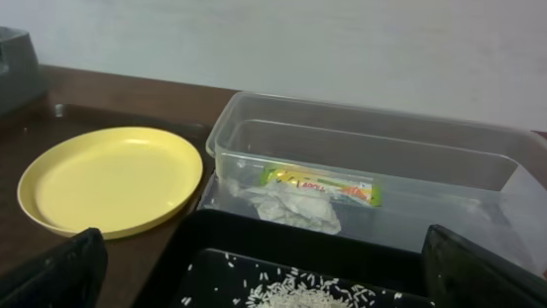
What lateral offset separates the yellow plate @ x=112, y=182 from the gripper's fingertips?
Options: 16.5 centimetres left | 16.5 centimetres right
16.5 centimetres left
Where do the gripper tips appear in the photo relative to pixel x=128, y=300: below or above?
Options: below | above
above
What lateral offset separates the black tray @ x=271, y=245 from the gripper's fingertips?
1.1 centimetres right
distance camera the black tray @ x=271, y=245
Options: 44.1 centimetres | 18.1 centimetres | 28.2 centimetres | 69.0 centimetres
28.2 centimetres
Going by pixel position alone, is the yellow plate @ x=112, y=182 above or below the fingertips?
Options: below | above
above
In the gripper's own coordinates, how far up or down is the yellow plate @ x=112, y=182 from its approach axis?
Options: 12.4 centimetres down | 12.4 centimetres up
12.4 centimetres down
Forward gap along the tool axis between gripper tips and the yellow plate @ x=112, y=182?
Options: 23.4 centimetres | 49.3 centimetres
23.4 centimetres
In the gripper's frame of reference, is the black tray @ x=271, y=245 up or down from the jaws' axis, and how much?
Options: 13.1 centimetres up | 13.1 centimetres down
13.1 centimetres down
